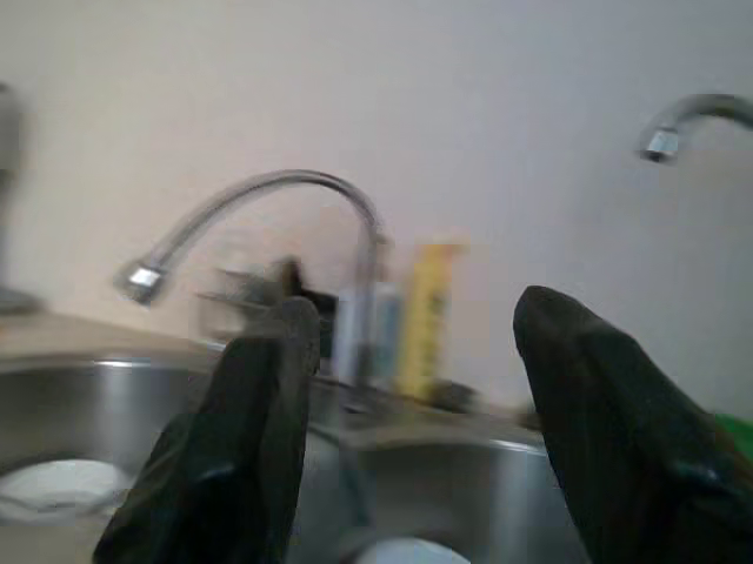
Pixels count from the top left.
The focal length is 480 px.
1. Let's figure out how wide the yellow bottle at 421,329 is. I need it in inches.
approximately 1.9 in
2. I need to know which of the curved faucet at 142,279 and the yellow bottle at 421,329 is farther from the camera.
the yellow bottle
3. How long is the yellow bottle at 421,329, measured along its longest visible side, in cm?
approximately 18.3 cm
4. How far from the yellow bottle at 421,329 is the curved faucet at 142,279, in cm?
approximately 30.1 cm
